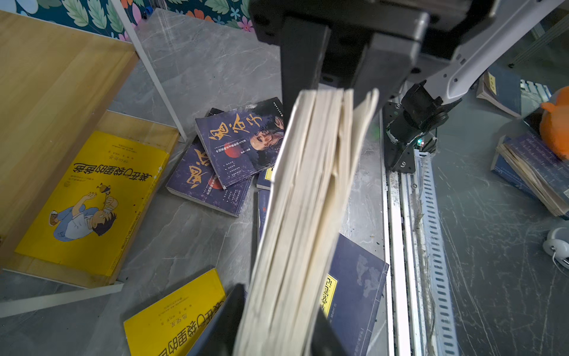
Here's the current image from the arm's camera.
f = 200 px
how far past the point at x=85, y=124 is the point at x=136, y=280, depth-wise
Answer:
approx. 130 millimeters
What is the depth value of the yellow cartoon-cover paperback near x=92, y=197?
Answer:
approx. 331 millimeters
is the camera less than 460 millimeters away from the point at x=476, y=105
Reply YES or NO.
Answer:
NO
